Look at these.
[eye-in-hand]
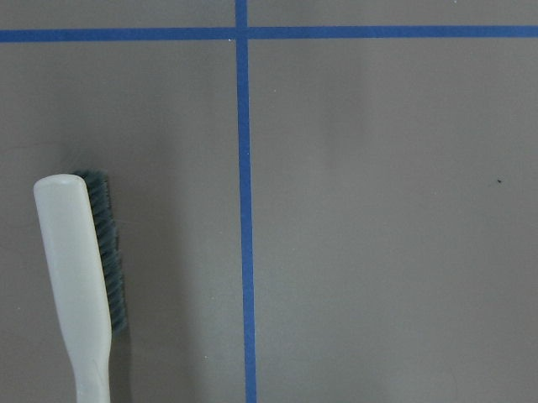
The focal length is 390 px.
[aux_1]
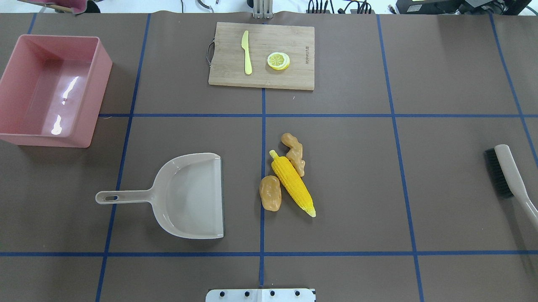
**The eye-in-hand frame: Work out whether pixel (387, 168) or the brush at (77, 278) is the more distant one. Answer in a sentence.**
Measured from the camera, the farther of pixel (387, 168) and the brush at (77, 278) is pixel (387, 168).

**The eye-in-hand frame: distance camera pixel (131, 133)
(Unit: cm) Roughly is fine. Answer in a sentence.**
Relative to the camera, pixel (131, 133) sits at a depth of 33 centimeters.

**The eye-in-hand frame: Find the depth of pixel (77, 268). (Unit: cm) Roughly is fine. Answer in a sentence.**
From the lens, pixel (77, 268) is about 29 centimeters away.

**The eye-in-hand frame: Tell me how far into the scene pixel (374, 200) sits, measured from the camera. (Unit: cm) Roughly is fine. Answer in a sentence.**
Measured from the camera, pixel (374, 200) is 35 centimeters away.

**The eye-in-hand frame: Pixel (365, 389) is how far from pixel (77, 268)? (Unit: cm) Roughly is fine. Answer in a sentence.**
The vector from pixel (77, 268) to pixel (365, 389) has a length of 28 centimeters.

